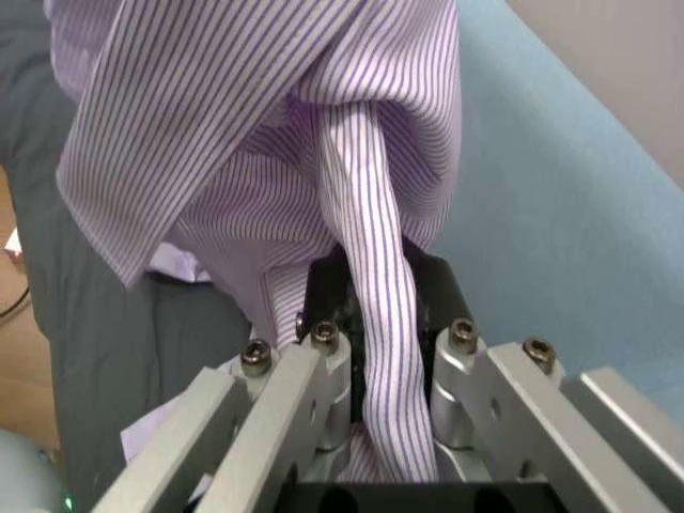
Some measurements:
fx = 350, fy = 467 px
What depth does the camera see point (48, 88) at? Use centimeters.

52.2

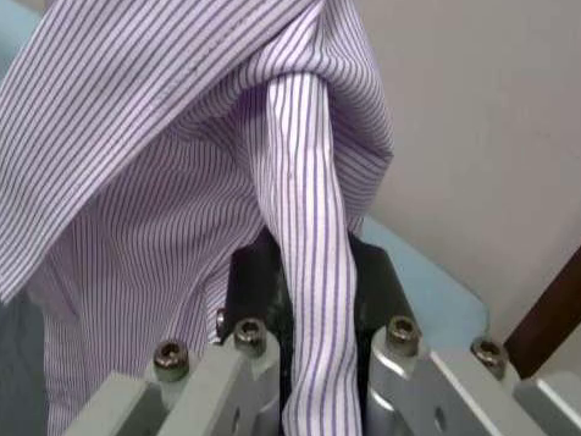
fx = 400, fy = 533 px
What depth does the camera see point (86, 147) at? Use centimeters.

12.1

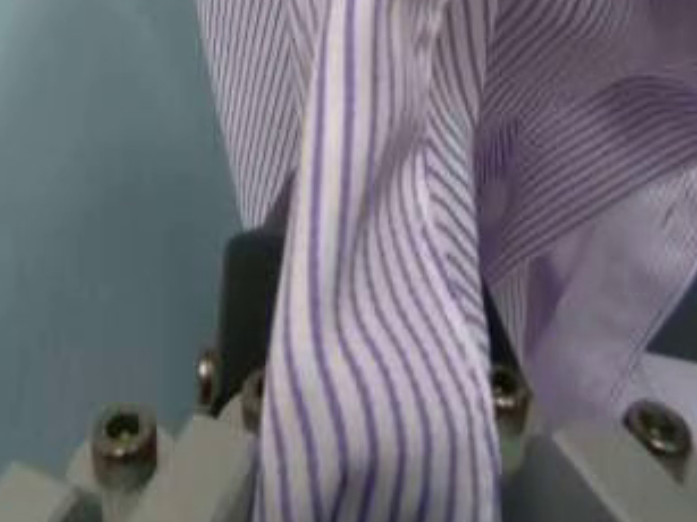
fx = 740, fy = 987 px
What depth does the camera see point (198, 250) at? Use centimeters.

73.7

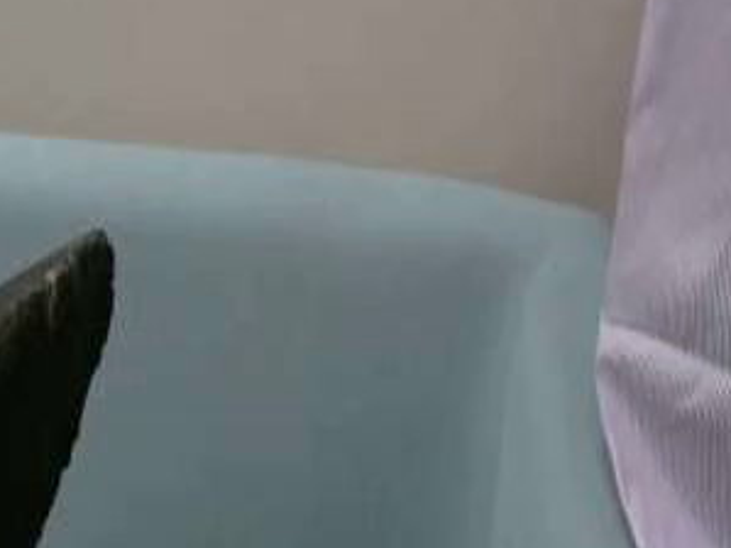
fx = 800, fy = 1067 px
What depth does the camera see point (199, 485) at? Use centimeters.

39.4

